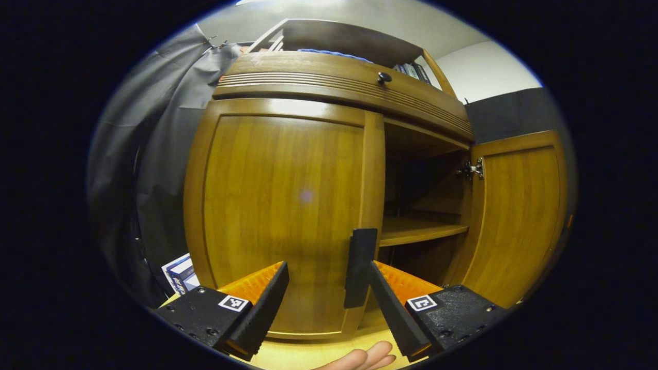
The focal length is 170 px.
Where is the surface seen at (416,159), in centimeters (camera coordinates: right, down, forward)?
(28.7, -9.6, 48.5)

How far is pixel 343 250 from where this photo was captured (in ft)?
0.632

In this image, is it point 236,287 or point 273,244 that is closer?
point 236,287

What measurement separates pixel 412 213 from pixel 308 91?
0.526m

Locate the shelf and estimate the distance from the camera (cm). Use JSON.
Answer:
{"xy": [423, 231], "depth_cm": 28.4}

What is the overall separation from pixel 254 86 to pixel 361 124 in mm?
168

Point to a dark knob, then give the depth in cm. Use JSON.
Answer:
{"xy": [384, 77], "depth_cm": 21.2}

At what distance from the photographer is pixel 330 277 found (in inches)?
7.32

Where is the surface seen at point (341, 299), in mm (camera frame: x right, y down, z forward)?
(18, 190, 186)

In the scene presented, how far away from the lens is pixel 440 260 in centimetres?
34.8

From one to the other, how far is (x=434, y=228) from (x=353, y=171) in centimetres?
26.5

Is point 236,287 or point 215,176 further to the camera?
point 215,176

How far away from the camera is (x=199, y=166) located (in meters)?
0.157

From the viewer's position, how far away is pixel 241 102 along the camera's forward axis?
173mm

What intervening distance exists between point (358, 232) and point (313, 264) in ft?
0.249

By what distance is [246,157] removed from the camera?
174mm

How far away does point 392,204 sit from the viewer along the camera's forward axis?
0.595 meters

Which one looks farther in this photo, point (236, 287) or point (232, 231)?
point (232, 231)

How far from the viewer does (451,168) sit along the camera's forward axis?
14.05 inches
